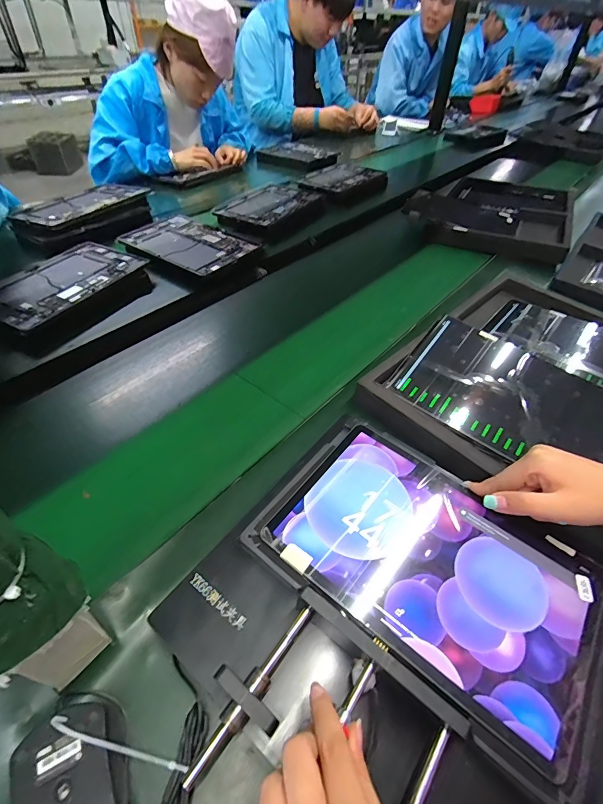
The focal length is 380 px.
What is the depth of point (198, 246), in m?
0.76
